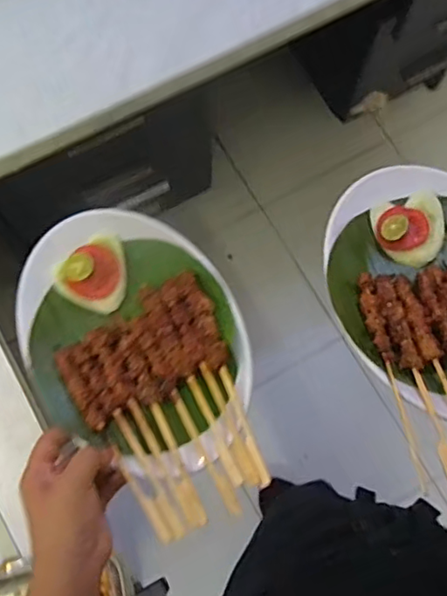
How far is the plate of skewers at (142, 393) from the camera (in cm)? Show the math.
Edge pixels: (72, 215), (205, 525)
True size ≈ 29.7 cm
Size in pixels = √((205 − 72)² + (525 − 215)²) = 337 px
Focal length ≈ 590 px
Distance from the camera = focal length × true size ÷ size in pixels = 590 × 29.7 ÷ 337 = 52.0 cm
